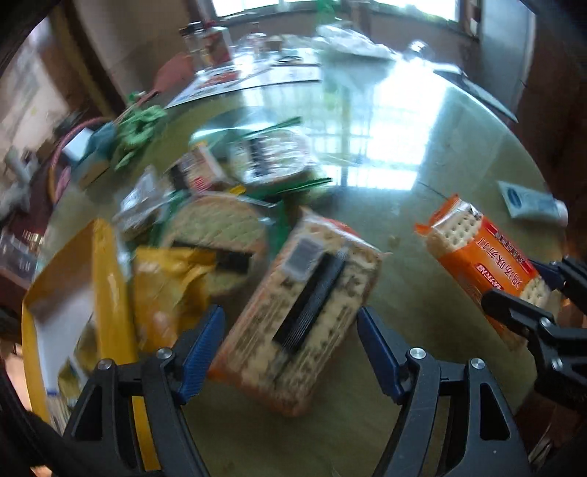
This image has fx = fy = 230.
> Is point (305, 391) at less than 43 millimetres from the camera?
Nope.
> camera to point (355, 417) distance pls
[millimeters] Roughly is fine.
About 121 millimetres.
> Relative to the camera, is point (396, 418) nearer than point (350, 143)?
Yep.
